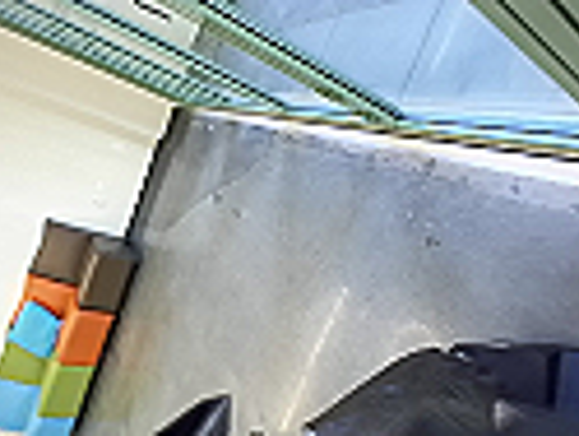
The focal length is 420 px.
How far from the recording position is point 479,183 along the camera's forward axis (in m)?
1.314

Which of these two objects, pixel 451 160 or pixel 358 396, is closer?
pixel 358 396

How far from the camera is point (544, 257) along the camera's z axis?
42.91 inches

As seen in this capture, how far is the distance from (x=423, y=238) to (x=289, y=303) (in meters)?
0.811

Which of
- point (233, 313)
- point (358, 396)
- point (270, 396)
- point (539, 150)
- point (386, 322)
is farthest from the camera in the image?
point (233, 313)

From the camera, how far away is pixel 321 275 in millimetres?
1863

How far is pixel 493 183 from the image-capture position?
127.3 cm

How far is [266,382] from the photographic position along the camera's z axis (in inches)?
78.75

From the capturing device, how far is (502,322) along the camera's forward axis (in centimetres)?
113.5

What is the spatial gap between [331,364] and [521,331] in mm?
782

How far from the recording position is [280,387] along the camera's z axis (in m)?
1.901

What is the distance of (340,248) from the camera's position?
1.810 m

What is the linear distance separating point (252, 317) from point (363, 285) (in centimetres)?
85.3

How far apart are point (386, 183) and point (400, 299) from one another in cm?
47.9

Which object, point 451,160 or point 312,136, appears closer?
point 451,160

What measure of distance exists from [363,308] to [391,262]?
214mm

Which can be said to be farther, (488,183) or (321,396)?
(321,396)

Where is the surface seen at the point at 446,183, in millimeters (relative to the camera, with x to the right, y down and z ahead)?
(545, -120, 1424)

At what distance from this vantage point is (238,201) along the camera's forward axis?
9.310 ft

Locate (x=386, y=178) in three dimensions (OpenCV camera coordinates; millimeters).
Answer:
(396, -160, 1682)

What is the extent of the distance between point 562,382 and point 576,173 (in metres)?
0.567

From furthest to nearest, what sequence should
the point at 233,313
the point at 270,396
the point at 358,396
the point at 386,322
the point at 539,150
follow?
the point at 233,313
the point at 270,396
the point at 386,322
the point at 539,150
the point at 358,396

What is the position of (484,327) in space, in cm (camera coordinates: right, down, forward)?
(55.7, 31.2, 117.4)
